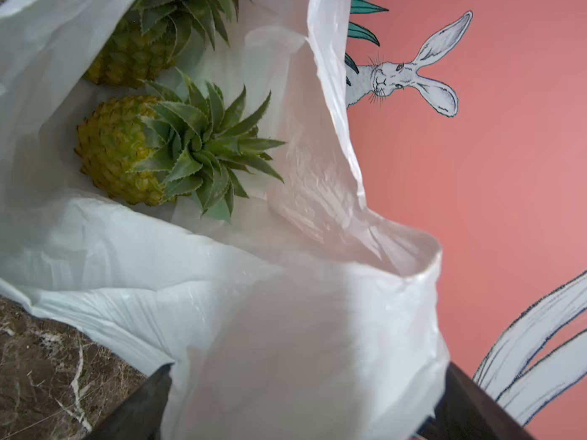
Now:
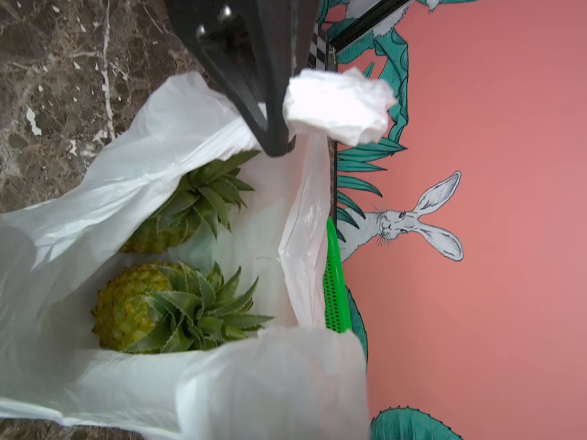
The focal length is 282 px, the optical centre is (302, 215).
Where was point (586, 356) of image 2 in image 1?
[549, 197]
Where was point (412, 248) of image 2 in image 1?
[406, 106]
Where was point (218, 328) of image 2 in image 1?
[231, 144]
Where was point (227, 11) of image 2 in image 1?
moved
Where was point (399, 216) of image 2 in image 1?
[397, 68]
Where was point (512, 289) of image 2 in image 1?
[498, 142]
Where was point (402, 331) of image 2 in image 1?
[386, 187]
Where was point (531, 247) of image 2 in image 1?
[528, 98]
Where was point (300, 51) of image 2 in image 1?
moved
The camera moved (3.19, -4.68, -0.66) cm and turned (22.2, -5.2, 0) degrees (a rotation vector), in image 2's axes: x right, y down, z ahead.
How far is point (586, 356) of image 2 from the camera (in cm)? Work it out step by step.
Same point in image 1: (549, 197)
Lens distortion: small, but non-square pixels can throw off triangulation
Depth by eye ≈ 39.7 cm
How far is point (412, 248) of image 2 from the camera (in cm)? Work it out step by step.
Same point in image 1: (406, 106)
Lens distortion: small, but non-square pixels can throw off triangulation
Depth by eye ≈ 60.4 cm
